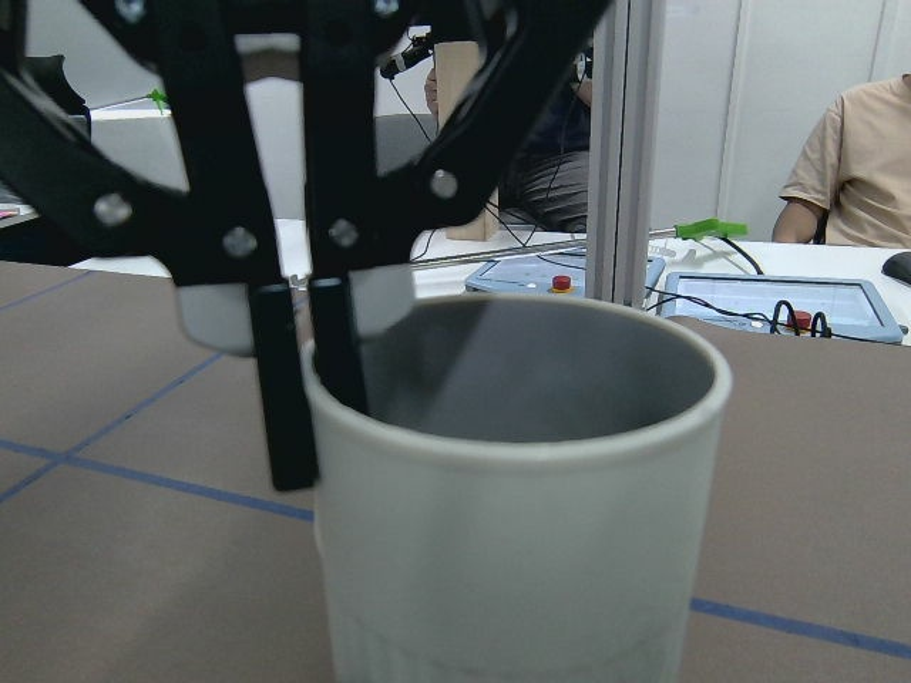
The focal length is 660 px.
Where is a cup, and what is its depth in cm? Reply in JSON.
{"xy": [510, 511], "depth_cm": 10.2}
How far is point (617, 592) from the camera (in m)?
0.114
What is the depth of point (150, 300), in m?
0.883
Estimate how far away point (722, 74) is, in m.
2.264
